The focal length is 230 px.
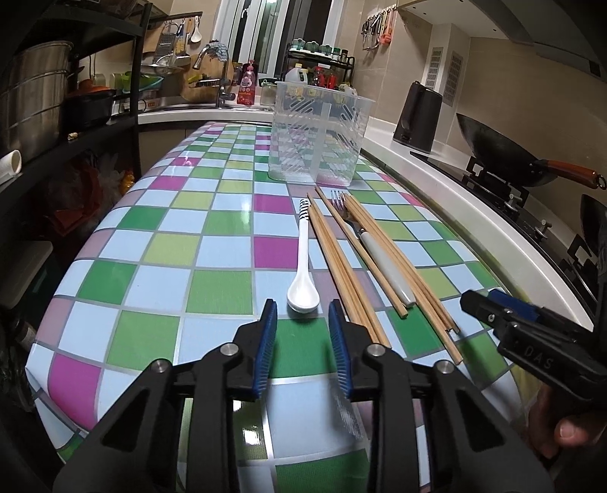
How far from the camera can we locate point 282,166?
34.3 centimetres

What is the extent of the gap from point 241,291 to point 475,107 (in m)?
1.185

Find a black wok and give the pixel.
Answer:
(504, 151)

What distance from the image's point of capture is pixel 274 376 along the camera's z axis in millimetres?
118

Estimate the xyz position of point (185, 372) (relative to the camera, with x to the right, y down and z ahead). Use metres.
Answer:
(-0.039, 0.041, 0.061)

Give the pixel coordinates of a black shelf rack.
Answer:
[135, 117]

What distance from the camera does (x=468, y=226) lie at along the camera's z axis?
0.974ft

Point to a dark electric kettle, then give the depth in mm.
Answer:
(417, 113), 633 mm

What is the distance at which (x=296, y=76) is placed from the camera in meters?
1.013

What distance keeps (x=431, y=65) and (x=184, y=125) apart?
3.772ft

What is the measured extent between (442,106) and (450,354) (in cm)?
113.1

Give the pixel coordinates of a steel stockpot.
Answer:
(34, 99)

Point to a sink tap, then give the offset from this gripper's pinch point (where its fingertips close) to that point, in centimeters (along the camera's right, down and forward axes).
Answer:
(223, 81), offset (-42.7, -91.4, 82.5)

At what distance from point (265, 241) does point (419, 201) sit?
11.89 inches

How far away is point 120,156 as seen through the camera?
69.0cm

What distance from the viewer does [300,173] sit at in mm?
355

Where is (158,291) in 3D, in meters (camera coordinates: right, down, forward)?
(-0.108, 0.033, 0.147)

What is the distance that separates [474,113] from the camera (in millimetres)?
716

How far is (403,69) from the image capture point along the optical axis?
79.3cm

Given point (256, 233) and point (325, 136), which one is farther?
point (325, 136)

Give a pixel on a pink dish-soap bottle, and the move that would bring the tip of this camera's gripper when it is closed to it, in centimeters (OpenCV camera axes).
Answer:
[247,84], offset (-31.3, -94.0, 91.5)

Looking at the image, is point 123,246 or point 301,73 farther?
point 301,73

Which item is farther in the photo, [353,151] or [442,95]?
[442,95]
